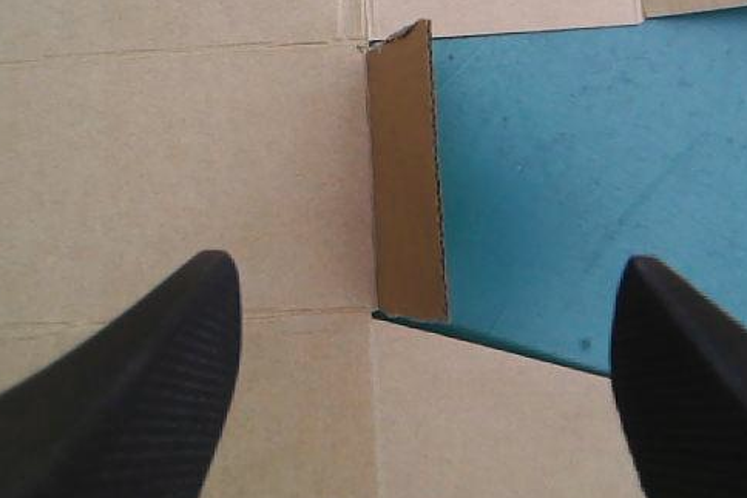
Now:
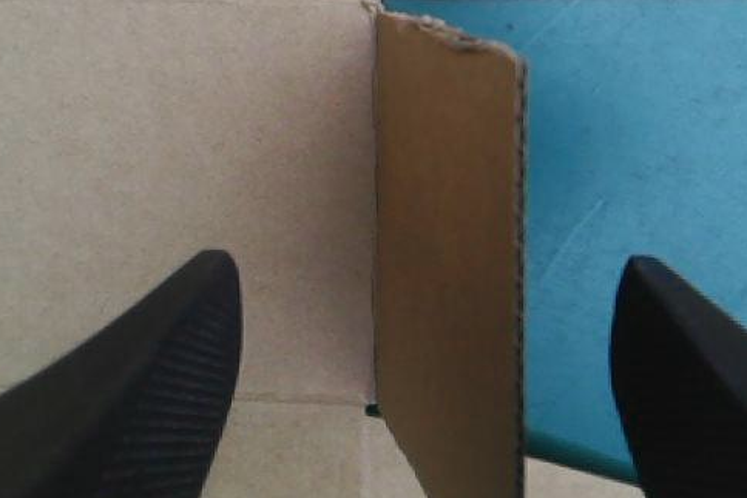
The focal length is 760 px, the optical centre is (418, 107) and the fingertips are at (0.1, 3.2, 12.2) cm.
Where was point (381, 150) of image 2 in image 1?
[373, 133]
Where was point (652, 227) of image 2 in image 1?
[554, 181]
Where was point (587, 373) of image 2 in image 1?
[521, 288]
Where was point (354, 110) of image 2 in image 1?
[355, 113]
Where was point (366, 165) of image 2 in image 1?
[364, 148]
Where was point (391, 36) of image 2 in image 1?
[374, 58]
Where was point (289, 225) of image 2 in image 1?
[316, 192]
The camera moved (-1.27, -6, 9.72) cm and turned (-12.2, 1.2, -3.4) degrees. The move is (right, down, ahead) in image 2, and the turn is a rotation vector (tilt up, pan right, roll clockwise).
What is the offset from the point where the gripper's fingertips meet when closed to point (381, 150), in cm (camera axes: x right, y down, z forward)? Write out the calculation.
In image 1: (373, 133)
Lens distortion: small
Without the rotation = (373, 133) rotated by (12.2, -1.2, 3.4) degrees = (359, -34)
Shift in y = -34 − 150 = -184 px
Pixels from centre = -34 − 107 = -141 px
Depth = (focal length × move down − pixels from centre × move ahead) / shift = (760 × (-6) − (-141) × 9.72) / (-184) = (-4560 − (-1370.52)) / (-184) = -3189.48 / (-184) = 17.3 cm
Right of the camera = (x − centre x) × depth / focal length = (381 − 418) × 17.3 / 760 = -0.8 cm
Down from the camera = (y − centre y) × depth / focal length = (150 − 107) × 17.3 / 760 = 1.0 cm
From the fingertips = (right, down, depth) − fingertips = (-0.8, 1.0, 17.3) − (0.1, 3.2, 12.2) = (-0.9, -2.2, 5.1) cm
Between the fingers? no
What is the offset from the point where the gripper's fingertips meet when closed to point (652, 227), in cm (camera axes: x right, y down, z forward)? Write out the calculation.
In image 1: (554, 181)
Lens distortion: small
Without the rotation = (554, 181) rotated by (12.2, -1.2, 3.4) degrees = (538, 26)
Shift in y = 26 − 227 = -201 px
Pixels from centre = 26 − 107 = -81 px
Depth = (focal length × move down − pixels from centre × move ahead) / shift = (760 × (-6) − (-81) × 9.72) / (-201) = (-4560 − (-787.32)) / (-201) = -3772.68 / (-201) = 18.8 cm
Right of the camera = (x − centre x) × depth / focal length = (652 − 418) × 18.8 / 760 = 5.8 cm
Down from the camera = (y − centre y) × depth / focal length = (227 − 107) × 18.8 / 760 = 3.0 cm
From the fingertips = (right, down, depth) − fingertips = (5.8, 3.0, 18.8) − (0.1, 3.2, 12.2) = (5.7, -0.2, 6.6) cm
Between the fingers? no
